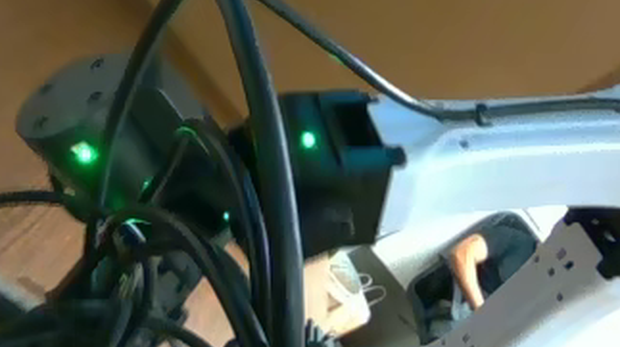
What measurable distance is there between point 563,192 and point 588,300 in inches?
4.73

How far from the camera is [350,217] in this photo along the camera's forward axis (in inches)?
11.87

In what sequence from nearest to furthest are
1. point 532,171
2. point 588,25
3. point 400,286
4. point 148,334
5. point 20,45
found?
point 148,334 → point 532,171 → point 20,45 → point 588,25 → point 400,286

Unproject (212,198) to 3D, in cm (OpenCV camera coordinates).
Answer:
(-4.8, 1.2, 30.2)

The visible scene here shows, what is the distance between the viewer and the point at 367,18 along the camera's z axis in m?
0.926

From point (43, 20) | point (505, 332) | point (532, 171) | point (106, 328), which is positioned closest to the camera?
point (106, 328)

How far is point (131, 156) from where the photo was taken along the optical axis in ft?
0.879

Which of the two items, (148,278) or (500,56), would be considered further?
(500,56)

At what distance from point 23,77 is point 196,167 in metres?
0.356

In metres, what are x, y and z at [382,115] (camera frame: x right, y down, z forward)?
(0.037, -0.030, 0.325)

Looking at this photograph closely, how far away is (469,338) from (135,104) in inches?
13.79

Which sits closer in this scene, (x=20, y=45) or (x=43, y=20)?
(x=20, y=45)

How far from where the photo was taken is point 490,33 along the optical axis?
3.031 feet

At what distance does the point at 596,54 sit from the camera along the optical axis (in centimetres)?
92.5

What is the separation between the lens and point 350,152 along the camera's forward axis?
0.987 feet

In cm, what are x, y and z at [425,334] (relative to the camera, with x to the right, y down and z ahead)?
(47.7, 67.1, 263.4)

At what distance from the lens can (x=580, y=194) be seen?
347 mm

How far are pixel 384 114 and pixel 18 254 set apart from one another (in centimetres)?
28.7

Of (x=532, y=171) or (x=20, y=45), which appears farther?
(x=20, y=45)

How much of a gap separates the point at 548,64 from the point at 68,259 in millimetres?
745

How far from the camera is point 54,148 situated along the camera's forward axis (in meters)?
0.255

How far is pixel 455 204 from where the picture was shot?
32.6cm

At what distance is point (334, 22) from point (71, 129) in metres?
0.724
